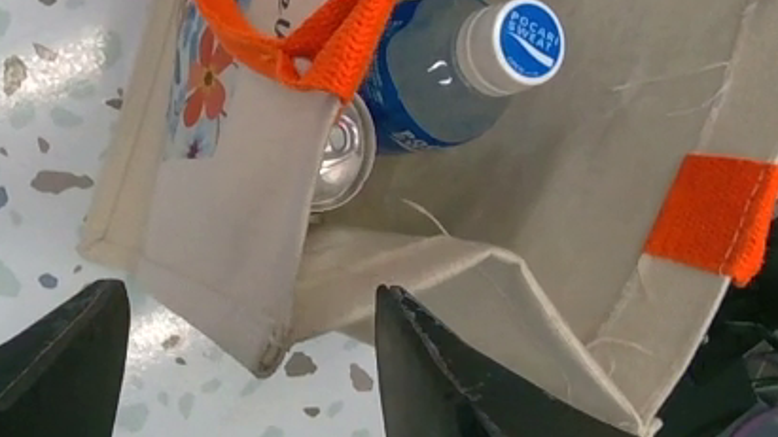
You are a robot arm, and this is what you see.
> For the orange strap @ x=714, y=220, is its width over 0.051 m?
no
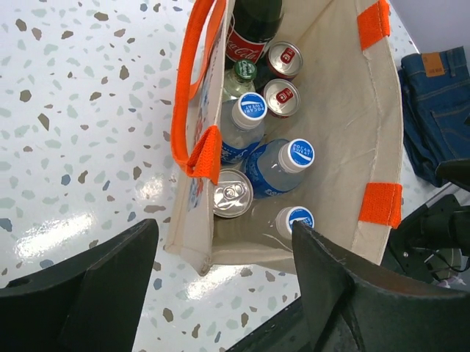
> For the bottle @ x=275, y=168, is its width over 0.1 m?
no
